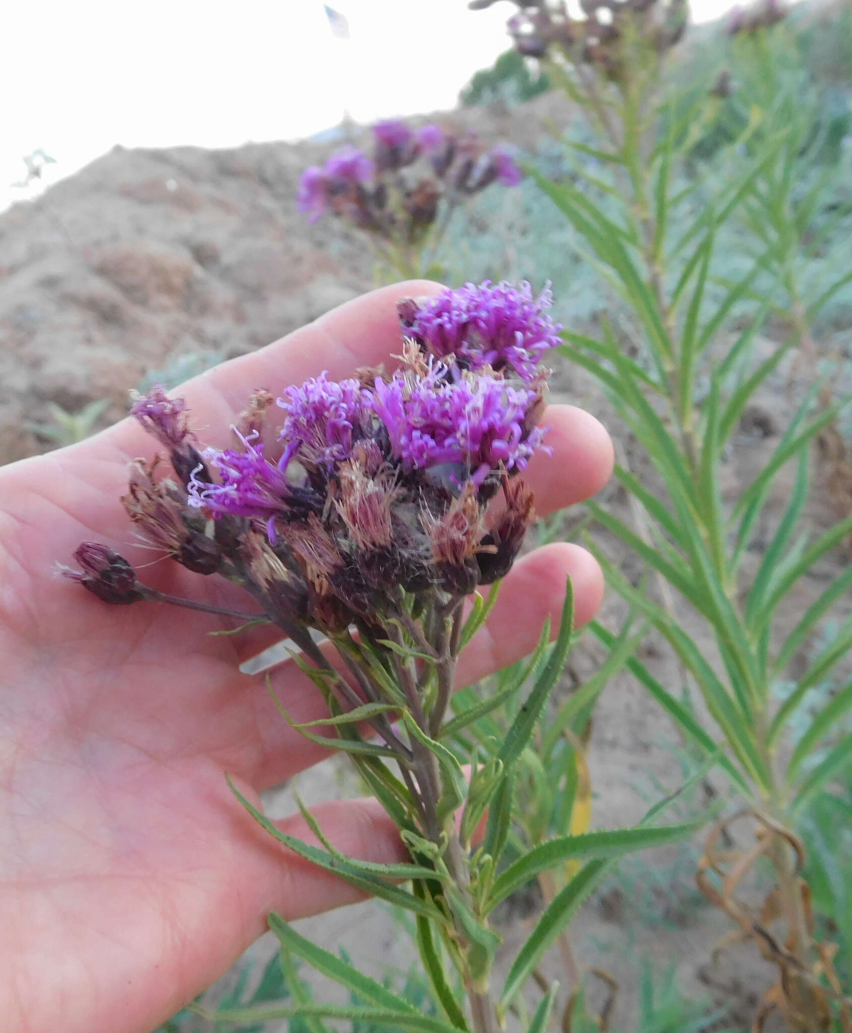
What's the distance from my viewpoint to the green leaf @ [700, 672] (cm)? Use a full sentence.
Answer: The scene depth at the green leaf @ [700, 672] is 20.8 centimeters.
Need depth of the purple flower cluster @ [358, 473] from the camera. (Unit: cm) Use a full sentence.
Answer: The depth of the purple flower cluster @ [358, 473] is 14.7 centimeters.
Where along the depth axis is the narrow lance-shaped leaf @ [347, 866], counting from the camera (cm)? Use a full sentence.
Answer: Seen from the camera, the narrow lance-shaped leaf @ [347, 866] lies at a depth of 15.7 centimeters.
